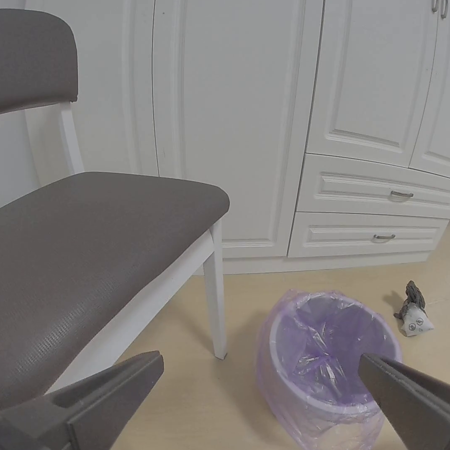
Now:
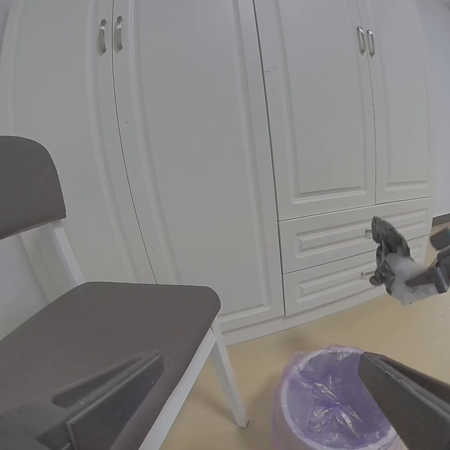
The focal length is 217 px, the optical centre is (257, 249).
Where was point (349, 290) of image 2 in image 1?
[357, 249]
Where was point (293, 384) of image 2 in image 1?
[286, 320]
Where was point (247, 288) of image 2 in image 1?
[255, 218]
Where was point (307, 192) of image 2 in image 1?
[342, 130]
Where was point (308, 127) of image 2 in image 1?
[360, 63]
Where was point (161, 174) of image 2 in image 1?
[189, 73]
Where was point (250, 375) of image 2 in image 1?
[238, 308]
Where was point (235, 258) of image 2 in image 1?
[250, 181]
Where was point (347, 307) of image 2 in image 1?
[349, 266]
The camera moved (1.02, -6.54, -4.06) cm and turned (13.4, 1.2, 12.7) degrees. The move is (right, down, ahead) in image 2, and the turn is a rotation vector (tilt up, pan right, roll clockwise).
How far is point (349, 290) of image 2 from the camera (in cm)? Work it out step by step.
In image 1: (357, 249)
Lens distortion: too large to triangulate
Depth ≈ 84.9 cm
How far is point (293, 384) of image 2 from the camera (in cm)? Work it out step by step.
In image 1: (286, 320)
Lens distortion: too large to triangulate
Depth ≈ 37.4 cm
